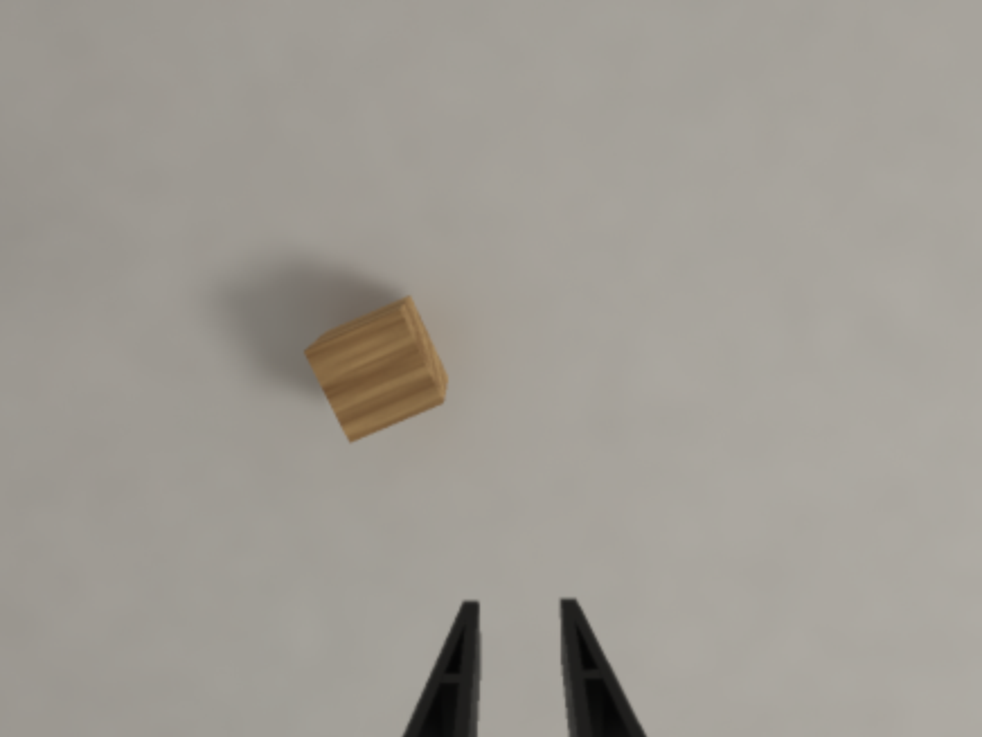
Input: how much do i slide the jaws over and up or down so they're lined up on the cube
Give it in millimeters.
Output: Roughly 41mm left and 22mm up.
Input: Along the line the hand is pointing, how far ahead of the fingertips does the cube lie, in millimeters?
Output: Around 102mm forward.
